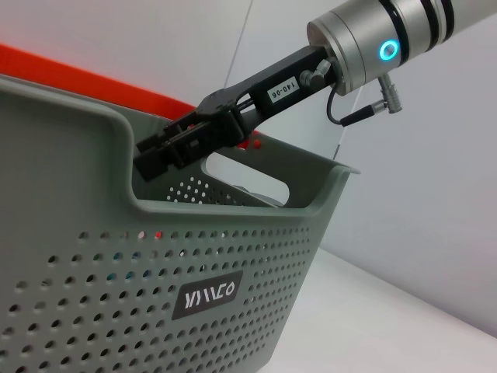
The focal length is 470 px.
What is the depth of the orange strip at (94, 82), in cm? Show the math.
Actual size ~ 2.2 cm
Edge pixels: (90, 97), (97, 74)
Size in the image = sqrt((97 - 90)**2 + (97 - 74)**2) = 24 px
Distance from the camera = focal length * actual size / size in the image = 470 * 2.2 / 24 = 43.1 cm
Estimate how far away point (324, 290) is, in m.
0.699
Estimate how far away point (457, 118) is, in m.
0.832
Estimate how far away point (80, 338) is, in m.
0.215
